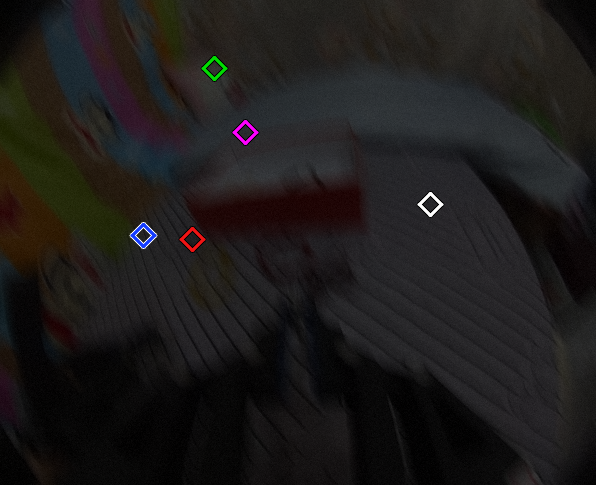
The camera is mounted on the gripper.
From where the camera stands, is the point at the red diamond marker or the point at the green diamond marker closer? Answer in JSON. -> {"result": "point at the red diamond marker"}
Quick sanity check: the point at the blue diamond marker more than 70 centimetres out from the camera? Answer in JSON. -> {"result": false}
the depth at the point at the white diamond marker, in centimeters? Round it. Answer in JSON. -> {"result_cm": 27}
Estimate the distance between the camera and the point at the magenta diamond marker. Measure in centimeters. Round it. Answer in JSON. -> {"result_cm": 53}
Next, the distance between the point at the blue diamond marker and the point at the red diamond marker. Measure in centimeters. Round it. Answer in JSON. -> {"result_cm": 15}
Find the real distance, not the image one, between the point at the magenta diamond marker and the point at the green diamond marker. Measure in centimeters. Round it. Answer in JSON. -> {"result_cm": 68}
